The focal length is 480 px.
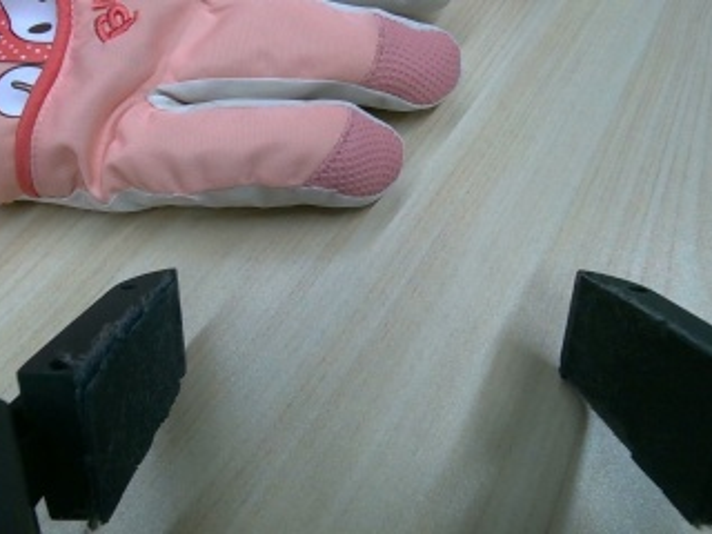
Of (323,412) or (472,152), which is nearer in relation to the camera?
(323,412)

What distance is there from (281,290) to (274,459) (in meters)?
0.036

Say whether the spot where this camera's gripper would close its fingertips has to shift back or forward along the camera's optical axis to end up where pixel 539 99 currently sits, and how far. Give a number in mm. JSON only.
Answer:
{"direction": "forward", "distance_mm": 29}

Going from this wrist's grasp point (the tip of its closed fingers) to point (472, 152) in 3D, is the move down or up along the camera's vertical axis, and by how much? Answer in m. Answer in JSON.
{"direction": "up", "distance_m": 0.037}

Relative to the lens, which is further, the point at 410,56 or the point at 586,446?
the point at 410,56

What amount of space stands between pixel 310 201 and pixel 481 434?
0.061 m

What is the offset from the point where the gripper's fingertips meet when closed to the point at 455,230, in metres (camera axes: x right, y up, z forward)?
(0.020, 0.015, 0.006)

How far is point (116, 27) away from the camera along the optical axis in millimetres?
97

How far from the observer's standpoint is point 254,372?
100 mm

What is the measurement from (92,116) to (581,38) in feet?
0.477

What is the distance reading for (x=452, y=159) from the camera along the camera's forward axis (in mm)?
130

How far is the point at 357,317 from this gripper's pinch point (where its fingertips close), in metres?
0.009

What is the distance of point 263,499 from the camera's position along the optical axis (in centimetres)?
8.9

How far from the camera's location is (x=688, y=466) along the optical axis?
0.222 ft

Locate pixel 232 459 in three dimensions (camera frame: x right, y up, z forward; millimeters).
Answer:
(-24, -37, 91)

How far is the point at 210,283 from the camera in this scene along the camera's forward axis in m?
0.109

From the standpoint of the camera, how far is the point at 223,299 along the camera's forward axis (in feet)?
0.352

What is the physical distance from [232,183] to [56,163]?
3.6 cm

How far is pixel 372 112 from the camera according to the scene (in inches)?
5.25

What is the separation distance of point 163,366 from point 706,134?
15.2cm

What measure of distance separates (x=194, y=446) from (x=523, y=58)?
0.464 ft

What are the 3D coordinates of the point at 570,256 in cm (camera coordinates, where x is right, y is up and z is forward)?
(5.1, 0.2, 11.7)

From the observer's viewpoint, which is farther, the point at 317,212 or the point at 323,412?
the point at 317,212

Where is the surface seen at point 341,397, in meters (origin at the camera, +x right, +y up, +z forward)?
(-0.003, -0.027, 0.098)

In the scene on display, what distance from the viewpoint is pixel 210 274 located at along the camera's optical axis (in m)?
0.110
